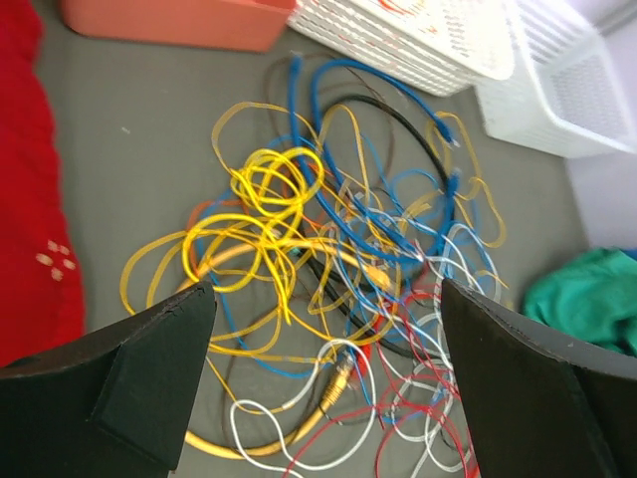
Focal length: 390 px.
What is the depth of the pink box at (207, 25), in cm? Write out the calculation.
True size ≈ 17.2 cm
Opposite edges: (69, 25), (284, 25)
Size in the image = 284 − 69 = 215 px
Depth = focal length × true size ÷ size in the image = 390 × 17.2 ÷ 215 = 31.2 cm
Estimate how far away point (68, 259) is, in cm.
23.3
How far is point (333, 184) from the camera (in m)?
0.386
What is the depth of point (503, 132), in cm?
57.7
